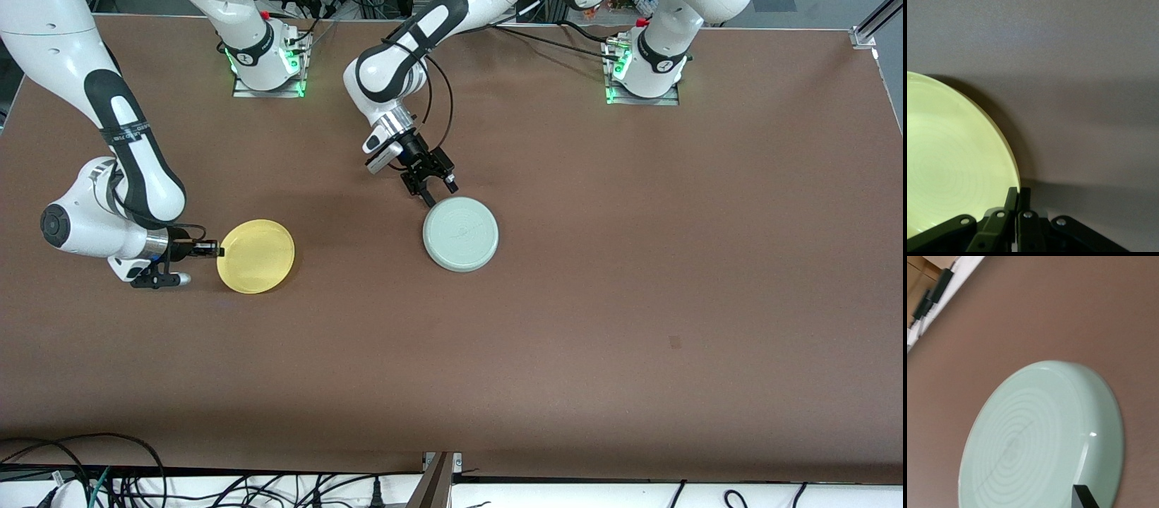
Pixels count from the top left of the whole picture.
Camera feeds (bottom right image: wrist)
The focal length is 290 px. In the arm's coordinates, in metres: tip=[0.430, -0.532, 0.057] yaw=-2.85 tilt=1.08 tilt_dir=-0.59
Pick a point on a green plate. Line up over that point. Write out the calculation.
Green plate: at (1040, 452)
Where the gripper would land: (1043, 503)
Gap right in the image ≈ 0.000 m
Gap up in the image ≈ 0.035 m
Image right, in the arm's axes = (cos(yaw), sin(yaw)) = (cos(-2.85), sin(-2.85)) = (-0.958, -0.287)
Image up, in the arm's axes = (-sin(yaw), cos(yaw)) = (0.287, -0.958)
Move = gap right × image right + gap up × image up = 0.000 × (-0.958, -0.287) + 0.035 × (0.287, -0.958) = (0.010, -0.034) m
Target = tip + move = (0.430, -0.532) + (0.010, -0.034) = (0.440, -0.566) m
Distance to move = √(0.010² + (-0.034)²) = 0.035 m
Lined up before moving (within 0.02 m)? 0.035 ≥ 0.02, so no
